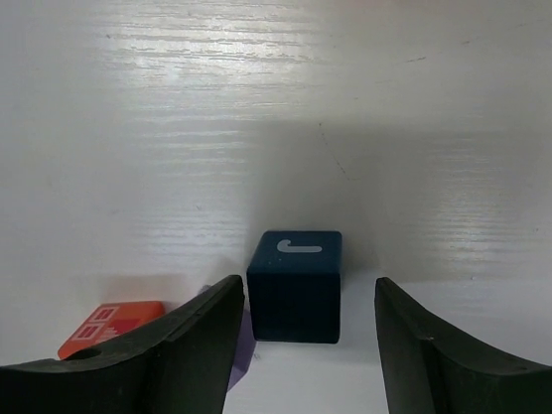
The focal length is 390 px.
**Say whether the arm needs to shift left or right to align with the purple block at 241,362.**
left

**Q: lateral offset of the labelled orange-red block at 111,320 from the end effector's fingertips. Answer in cm. Count left as positive.**
8.0

**What distance lies between the dark blue wood block at 295,267 and the tips of the gripper, in cm?**
2.9

